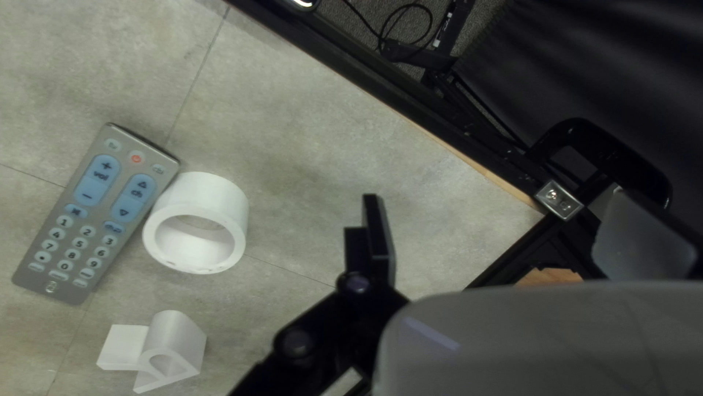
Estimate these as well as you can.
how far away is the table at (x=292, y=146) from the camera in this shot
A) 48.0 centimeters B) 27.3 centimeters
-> B
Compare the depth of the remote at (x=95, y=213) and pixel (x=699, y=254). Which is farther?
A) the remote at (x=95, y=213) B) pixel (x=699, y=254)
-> A
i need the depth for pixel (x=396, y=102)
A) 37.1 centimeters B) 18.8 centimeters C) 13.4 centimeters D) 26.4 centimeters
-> D
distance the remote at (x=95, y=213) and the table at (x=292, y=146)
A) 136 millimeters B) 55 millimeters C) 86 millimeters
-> A
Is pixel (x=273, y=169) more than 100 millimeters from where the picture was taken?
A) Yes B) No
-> A
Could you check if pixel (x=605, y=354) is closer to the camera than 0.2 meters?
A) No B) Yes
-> B
